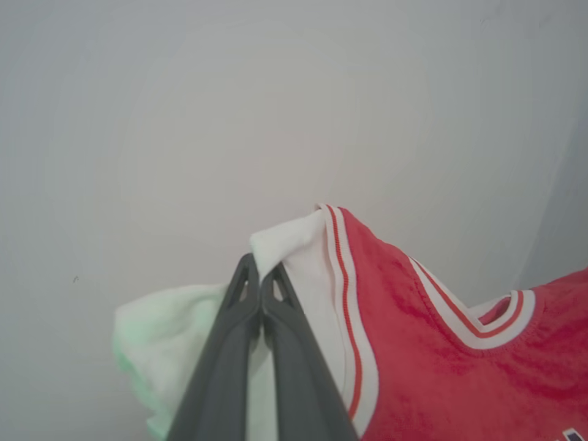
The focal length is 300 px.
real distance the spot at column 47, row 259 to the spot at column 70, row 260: 2.1 centimeters
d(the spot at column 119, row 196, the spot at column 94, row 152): 4.9 centimeters
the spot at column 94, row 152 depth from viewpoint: 27.1 centimeters
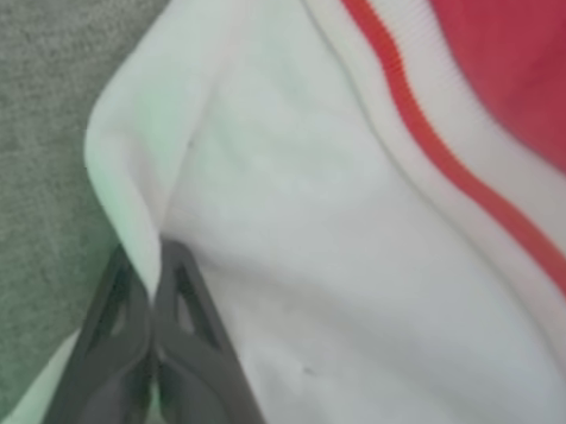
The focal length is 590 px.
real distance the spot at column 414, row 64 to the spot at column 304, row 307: 4.4 centimeters
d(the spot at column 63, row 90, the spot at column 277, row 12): 3.6 centimeters
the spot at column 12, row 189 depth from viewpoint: 7.9 centimeters
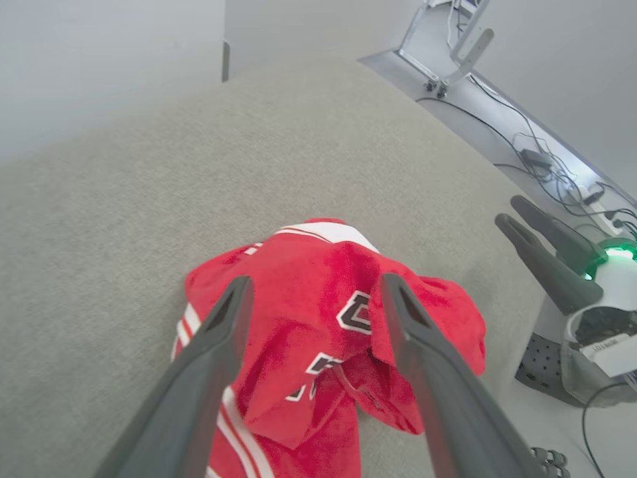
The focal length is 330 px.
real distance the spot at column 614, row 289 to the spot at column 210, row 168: 35.1 centimeters
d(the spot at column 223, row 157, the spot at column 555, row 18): 108.3 centimeters
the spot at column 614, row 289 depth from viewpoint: 20.9 centimeters
